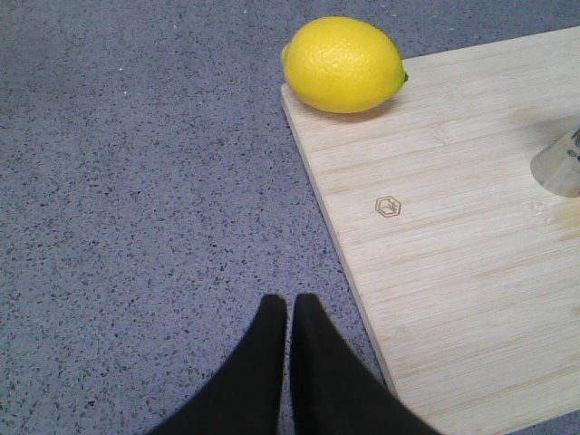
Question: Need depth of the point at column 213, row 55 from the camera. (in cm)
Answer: 41.8 cm

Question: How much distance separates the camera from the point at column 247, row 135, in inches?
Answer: 14.2 in

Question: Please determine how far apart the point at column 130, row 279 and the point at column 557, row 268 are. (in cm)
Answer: 26.3 cm

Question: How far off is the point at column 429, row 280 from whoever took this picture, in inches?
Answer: 10.5 in

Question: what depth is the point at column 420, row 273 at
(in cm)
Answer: 26.9 cm

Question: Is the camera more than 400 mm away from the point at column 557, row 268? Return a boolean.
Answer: false

